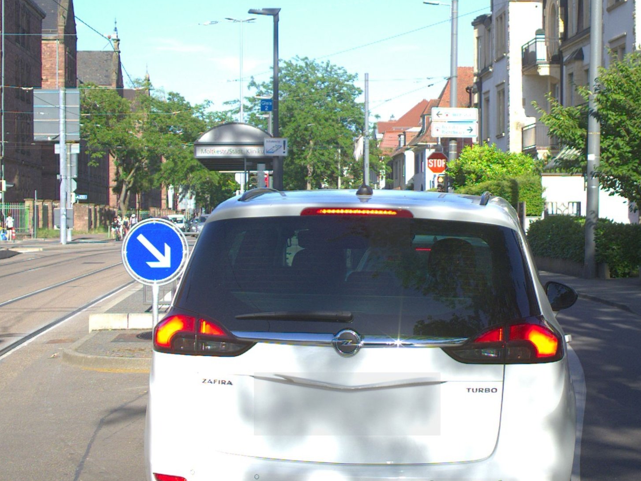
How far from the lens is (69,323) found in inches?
819

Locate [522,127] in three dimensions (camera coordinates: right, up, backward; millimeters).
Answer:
(8968, 4948, -66846)

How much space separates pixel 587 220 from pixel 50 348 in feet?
74.0

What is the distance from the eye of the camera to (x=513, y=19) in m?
69.7

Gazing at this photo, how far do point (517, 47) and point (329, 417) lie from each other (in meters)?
63.7

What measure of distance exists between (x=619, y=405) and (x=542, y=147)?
54.6 meters

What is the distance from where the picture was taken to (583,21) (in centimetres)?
6228

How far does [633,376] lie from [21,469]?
7.54 m

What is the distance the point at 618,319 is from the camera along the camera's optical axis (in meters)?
22.7

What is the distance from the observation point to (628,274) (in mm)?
34233

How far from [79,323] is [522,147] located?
157ft

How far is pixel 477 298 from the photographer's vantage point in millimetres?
5881

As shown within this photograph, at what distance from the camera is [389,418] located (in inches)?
231

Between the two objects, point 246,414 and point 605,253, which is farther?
point 605,253

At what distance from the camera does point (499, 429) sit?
5.84 m

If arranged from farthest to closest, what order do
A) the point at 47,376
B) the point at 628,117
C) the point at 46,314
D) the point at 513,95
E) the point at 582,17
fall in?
1. the point at 513,95
2. the point at 582,17
3. the point at 628,117
4. the point at 46,314
5. the point at 47,376

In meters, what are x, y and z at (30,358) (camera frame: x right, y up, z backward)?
(-3.03, -1.22, -15.83)

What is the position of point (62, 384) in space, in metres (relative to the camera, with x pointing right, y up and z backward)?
(-2.27, -1.26, -13.32)

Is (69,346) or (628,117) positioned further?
(628,117)

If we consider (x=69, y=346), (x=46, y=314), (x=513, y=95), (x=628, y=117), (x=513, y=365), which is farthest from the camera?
(x=513, y=95)

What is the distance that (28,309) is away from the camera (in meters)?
24.1

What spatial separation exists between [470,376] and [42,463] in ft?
14.1

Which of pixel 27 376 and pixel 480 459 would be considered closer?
pixel 480 459
